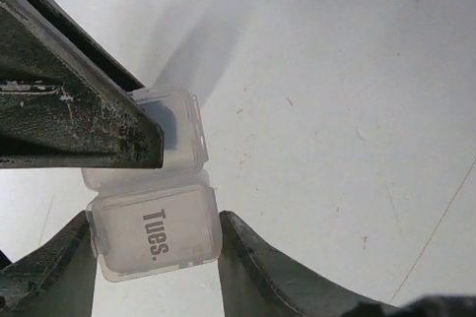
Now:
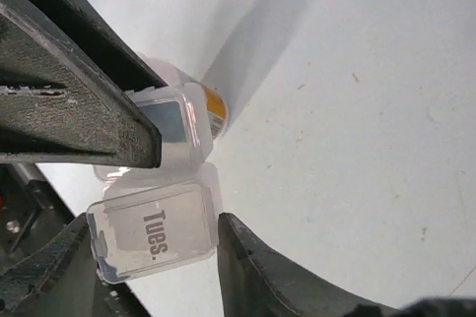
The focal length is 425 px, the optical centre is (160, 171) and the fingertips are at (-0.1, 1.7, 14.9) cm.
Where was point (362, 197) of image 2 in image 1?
[306, 212]
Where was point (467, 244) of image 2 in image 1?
[402, 248]
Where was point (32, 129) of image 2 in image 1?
[14, 131]
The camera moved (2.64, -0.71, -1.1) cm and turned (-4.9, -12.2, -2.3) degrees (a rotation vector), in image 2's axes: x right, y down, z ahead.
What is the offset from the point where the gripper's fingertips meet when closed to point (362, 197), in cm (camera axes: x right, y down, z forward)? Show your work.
Match in image 1: (306, 212)
Lens distortion: small
Without the rotation = (306, 212) rotated by (4.9, 12.2, 2.3) degrees = (415, 186)
Disparity in x = 415 - 362 = 53 px
Pixels from centre = 415 - 160 = 255 px
Depth = (focal length × move right - pixels from centre × move ahead) / disparity = (425 × 2.64 - 255 × (-1.1)) / 53 = (1122 - (-280.5)) / 53 = 1402.5 / 53 = 26.5 cm
Right of the camera = (x - centre x) × depth / focal length = (362 - 160) × 26.5 / 425 = 12.6 cm
Down from the camera = (y - centre y) × depth / focal length = (197 - 171) × 26.5 / 425 = 1.6 cm
Offset = (right, down, depth) - fingertips = (12.6, 1.6, 26.5) - (-0.1, 1.7, 14.9) = (12.7, -0.1, 11.6) cm
Is that point where the fingertips would close? no
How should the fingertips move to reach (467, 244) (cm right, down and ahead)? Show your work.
Match in image 1: (402, 248)
Lens distortion: small
Without the rotation = (402, 248) rotated by (4.9, 12.2, 2.3) degrees = (533, 233)
Disparity in x = 533 - 467 = 66 px
Pixels from centre = 533 - 160 = 373 px
Depth = (focal length × move right - pixels from centre × move ahead) / disparity = (425 × 2.64 - 373 × (-1.1)) / 66 = (1122 - (-410.3)) / 66 = 1532.3 / 66 = 23.2 cm
Right of the camera ≈ 17.0 cm
Down from the camera ≈ 4.1 cm
Offset = (right, down, depth) - fingertips = (17.0, 4.1, 23.2) - (-0.1, 1.7, 14.9) = (17.1, 2.4, 8.3) cm
Is that point where the fingertips would close? no
